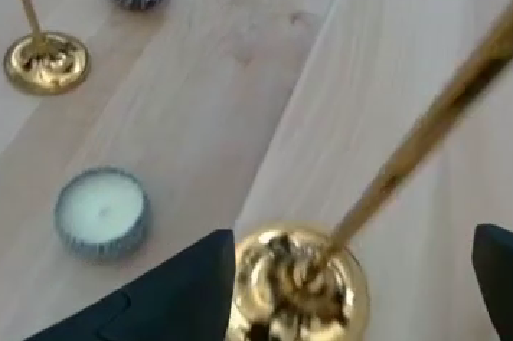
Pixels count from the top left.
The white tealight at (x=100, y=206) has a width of 57 mm.
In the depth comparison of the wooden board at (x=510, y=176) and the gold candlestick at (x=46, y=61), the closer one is the wooden board.
